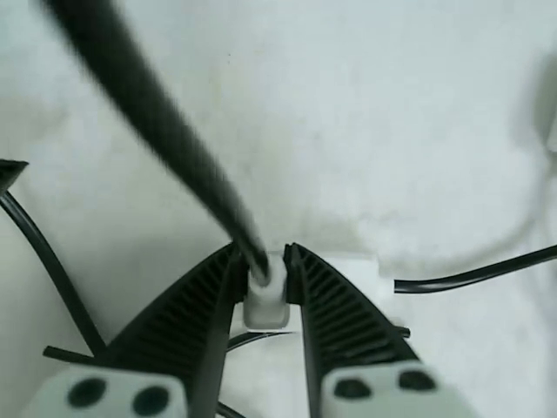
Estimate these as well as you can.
Say whether point (334, 345) sits closer to the lens than point (300, 273) does. Answer yes or no.
=> yes
Give the depth of the plug at (263, 305) relative to the camera.
=> 5.0 inches
At what distance from the camera does point (192, 285) appear?
=> 4.3 inches
